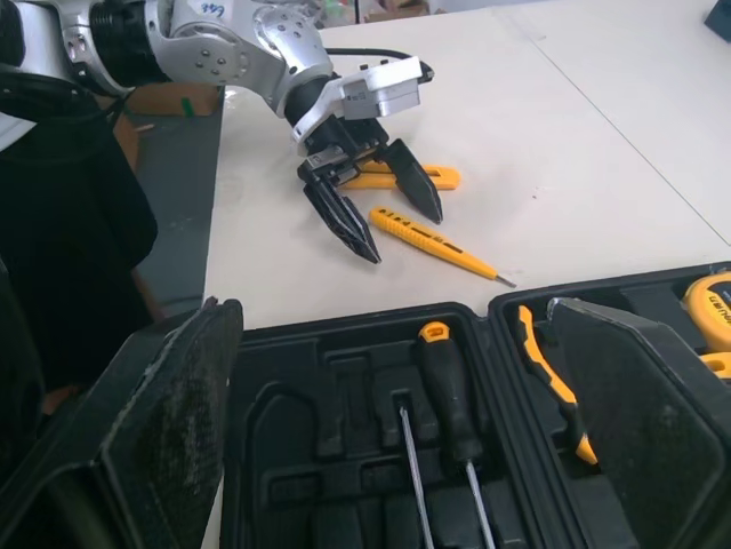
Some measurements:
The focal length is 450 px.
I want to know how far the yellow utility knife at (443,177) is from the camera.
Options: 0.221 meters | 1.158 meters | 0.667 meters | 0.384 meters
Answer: 0.384 meters
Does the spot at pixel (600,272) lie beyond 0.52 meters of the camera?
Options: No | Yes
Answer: No
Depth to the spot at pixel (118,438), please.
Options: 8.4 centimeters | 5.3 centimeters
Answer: 5.3 centimeters
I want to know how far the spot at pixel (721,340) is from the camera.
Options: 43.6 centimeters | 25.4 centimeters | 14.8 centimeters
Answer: 25.4 centimeters
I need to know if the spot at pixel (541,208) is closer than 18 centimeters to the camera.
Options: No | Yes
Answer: No
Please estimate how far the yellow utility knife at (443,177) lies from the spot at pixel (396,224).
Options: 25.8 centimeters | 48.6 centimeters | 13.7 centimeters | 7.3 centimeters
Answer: 7.3 centimeters
